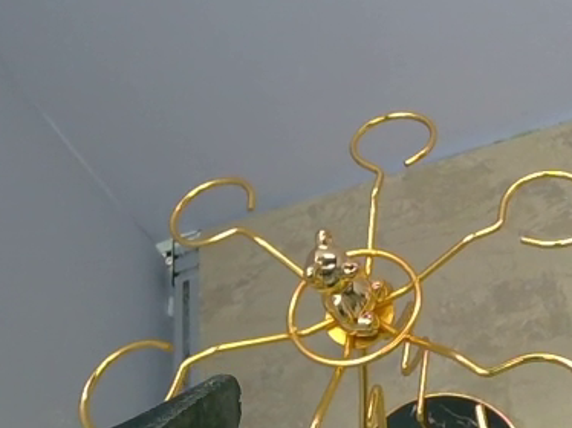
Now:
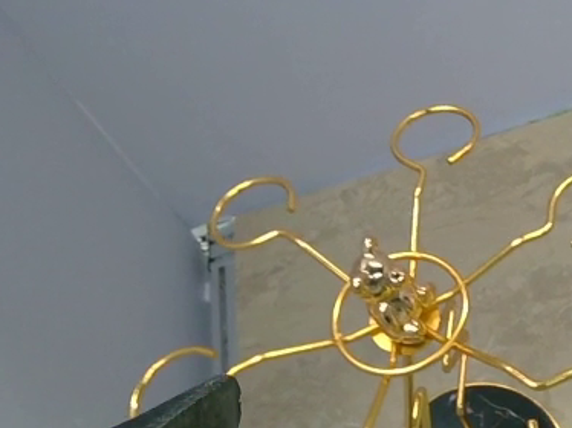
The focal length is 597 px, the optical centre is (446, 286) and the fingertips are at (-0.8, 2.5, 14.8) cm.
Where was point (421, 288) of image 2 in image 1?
[375, 282]
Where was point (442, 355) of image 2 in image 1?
[396, 347]
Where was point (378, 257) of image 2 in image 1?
[332, 249]
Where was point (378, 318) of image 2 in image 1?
[332, 311]
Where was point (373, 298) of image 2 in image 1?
[327, 289]
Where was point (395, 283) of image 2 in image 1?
[348, 274]
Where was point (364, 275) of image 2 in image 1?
[318, 266]
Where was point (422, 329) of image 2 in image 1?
[376, 322]
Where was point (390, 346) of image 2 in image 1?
[345, 339]
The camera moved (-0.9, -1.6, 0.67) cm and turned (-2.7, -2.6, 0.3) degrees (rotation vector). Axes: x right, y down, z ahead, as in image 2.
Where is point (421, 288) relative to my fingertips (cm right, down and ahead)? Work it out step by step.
In image 1: (375, 282)
Lens distortion: small
Without the rotation = (375, 282) rotated by (2.7, 2.6, -0.3) degrees = (402, 254)
Disparity in y = 254 − 288 = -34 px
Pixels from centre = 254 − 286 = -32 px
Depth = (focal length × move down − pixels from centre × move ahead) / disparity = (597 × (-1.6) − (-32) × 0.67) / (-34) = (-955.2 − (-21.44)) / (-34) = -933.76 / (-34) = 27.5 cm
Right of the camera = (x − centre x) × depth / focal length = (421 − 446) × 27.5 / 597 = -1.2 cm
Down from the camera = (y − centre y) × depth / focal length = (288 − 286) × 27.5 / 597 = 0.1 cm
Offset = (right, down, depth) − fingertips = (-1.2, 0.1, 27.5) − (-0.8, 2.5, 14.8) = (-0.4, -2.4, 12.7) cm
If I closed now, would that point be between the fingertips? no
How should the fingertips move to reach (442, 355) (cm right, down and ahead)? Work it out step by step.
In image 1: (396, 347)
Lens distortion: small
Without the rotation = (396, 347) rotated by (2.7, 2.6, -0.3) degrees = (424, 319)
Disparity in y = 319 − 355 = -36 px
Pixels from centre = 319 − 286 = 33 px
Depth = (focal length × move down − pixels from centre × move ahead) / disparity = (597 × (-1.6) − 33 × 0.67) / (-36) = (-955.2 − 22.11) / (-36) = -977.31 / (-36) = 27.1 cm
Right of the camera = (x − centre x) × depth / focal length = (442 − 446) × 27.1 / 597 = -0.2 cm
Down from the camera = (y − centre y) × depth / focal length = (355 − 286) × 27.1 / 597 = 3.1 cm
Offset = (right, down, depth) − fingertips = (-0.2, 3.1, 27.1) − (-0.8, 2.5, 14.8) = (0.6, 0.6, 12.3) cm
If I closed now, would that point be between the fingertips? no
